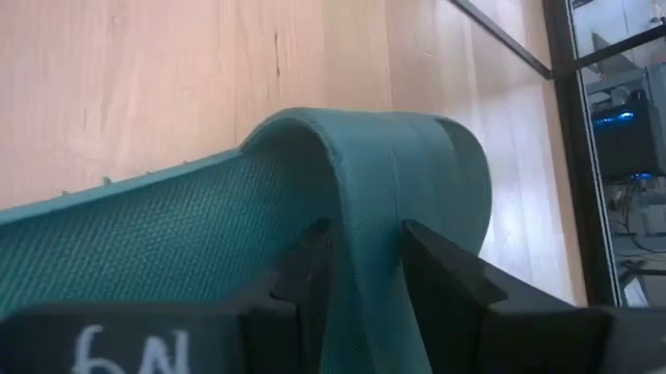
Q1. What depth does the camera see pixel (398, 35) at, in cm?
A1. About 21.4 cm.

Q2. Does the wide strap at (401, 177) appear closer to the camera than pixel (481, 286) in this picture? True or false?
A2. False.

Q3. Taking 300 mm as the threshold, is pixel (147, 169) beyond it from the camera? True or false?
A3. False.

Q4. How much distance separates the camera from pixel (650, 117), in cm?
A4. About 212.4 cm.

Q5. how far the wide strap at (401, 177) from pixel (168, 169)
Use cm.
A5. About 7.2 cm.

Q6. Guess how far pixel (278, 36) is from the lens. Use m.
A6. About 0.162 m.

